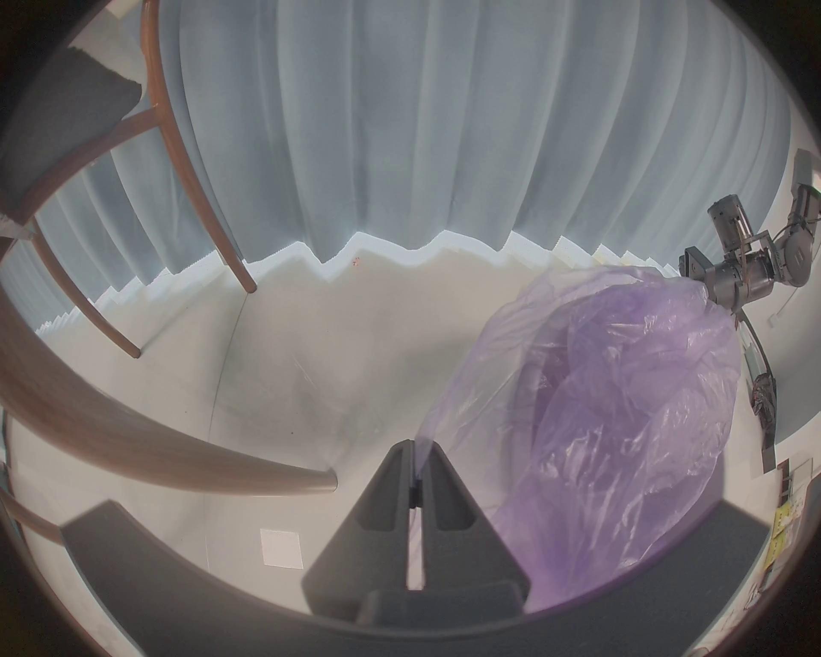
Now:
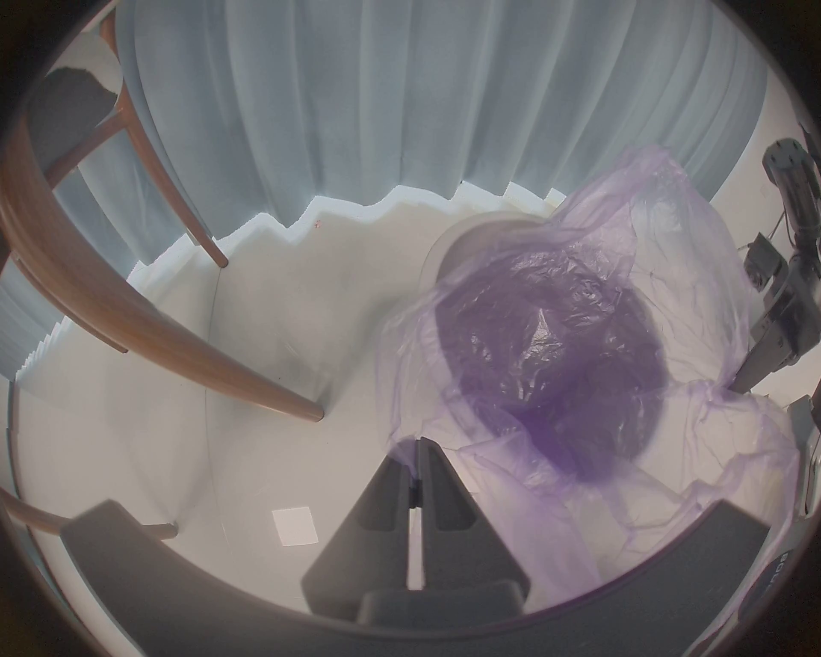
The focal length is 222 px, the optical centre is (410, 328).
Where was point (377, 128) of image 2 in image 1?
[431, 168]
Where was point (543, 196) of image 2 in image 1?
[591, 252]
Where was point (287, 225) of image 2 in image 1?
[324, 259]
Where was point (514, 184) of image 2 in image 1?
[565, 238]
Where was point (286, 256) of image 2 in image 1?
[319, 292]
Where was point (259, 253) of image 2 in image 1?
[291, 283]
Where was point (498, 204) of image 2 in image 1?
[546, 259]
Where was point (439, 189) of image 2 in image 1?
[488, 238]
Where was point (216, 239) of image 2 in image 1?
[246, 262]
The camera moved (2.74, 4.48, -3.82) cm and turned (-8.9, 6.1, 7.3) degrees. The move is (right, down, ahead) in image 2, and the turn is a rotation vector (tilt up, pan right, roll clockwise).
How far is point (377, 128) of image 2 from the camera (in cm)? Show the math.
In image 1: (431, 168)
Lens distortion: too large to triangulate
Estimated depth: about 35.1 cm
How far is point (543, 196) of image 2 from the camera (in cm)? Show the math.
In image 1: (591, 252)
Lens distortion: too large to triangulate
Estimated depth: about 60.6 cm
